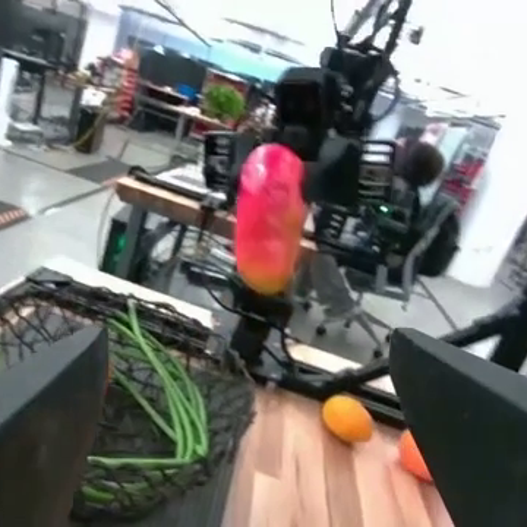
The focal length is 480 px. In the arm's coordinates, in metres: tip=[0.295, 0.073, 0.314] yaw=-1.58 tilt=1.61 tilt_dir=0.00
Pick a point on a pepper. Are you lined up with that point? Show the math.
Pepper: pixel (271, 218)
Going straight down, the gripper lands: below the picture
Gap right in the picture ~ 0.037 m
Gap up in the picture ~ 0.256 m
Picture right, in the arm's axes = (cos(yaw), sin(yaw)) = (cos(-1.58), sin(-1.58)) = (-0.009, -1.000)
Picture up, in the arm's axes = (-sin(yaw), cos(yaw)) = (1.000, -0.009)
Move = gap right * picture right + gap up * picture up = 0.037 * (-0.009, -1.000) + 0.256 * (1.000, -0.009) = (0.256, -0.039) m
Goal = tip + move = (0.295, 0.073) + (0.256, -0.039) = (0.551, 0.034) m
Distance to move = sqrt(0.256**2 + (-0.039)**2) = 0.259 m
Lined up (within 0.02 m)? 0.259 >= 0.02, so no
